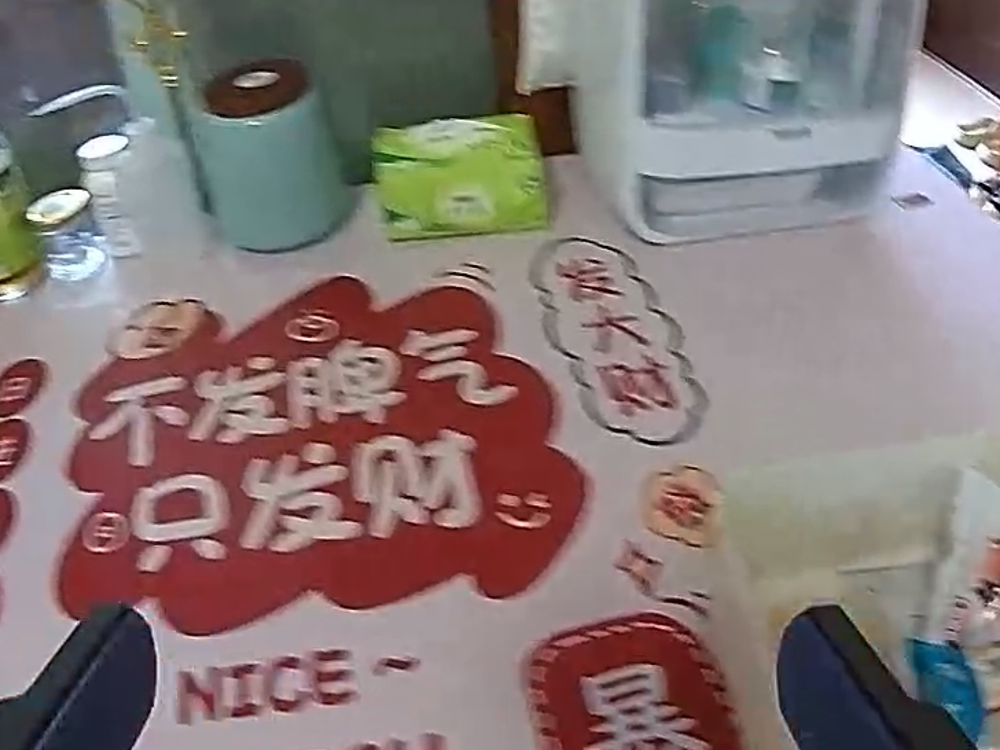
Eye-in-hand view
Query: In a left-right mirrored copy of the photo, which side of the green tissue pack is the teal canister on, right or left?
Result: right
Query: If the photo were rotated 90 degrees clockwise, would the green tissue pack appear above or below the teal canister?
Result: below
